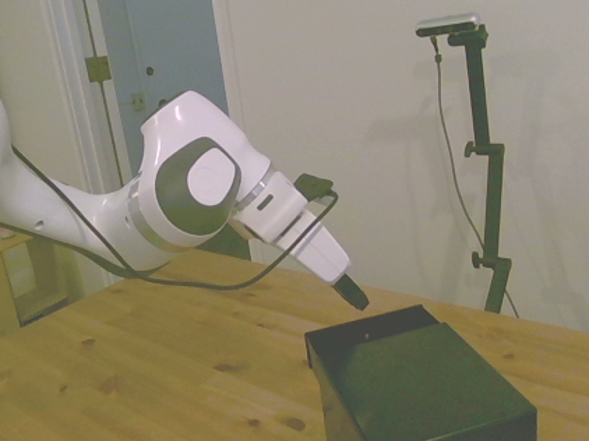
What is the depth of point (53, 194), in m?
0.550
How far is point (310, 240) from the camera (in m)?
0.569
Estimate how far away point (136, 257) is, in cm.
56.6
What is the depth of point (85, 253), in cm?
58.2
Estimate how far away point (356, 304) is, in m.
0.680
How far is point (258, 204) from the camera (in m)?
0.599
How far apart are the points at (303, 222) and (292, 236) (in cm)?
1.9
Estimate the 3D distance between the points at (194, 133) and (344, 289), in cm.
26.6
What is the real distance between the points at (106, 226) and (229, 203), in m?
0.137
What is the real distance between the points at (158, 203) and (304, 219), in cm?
15.6
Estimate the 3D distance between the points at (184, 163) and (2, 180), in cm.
15.8
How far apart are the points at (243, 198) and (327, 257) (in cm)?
11.2
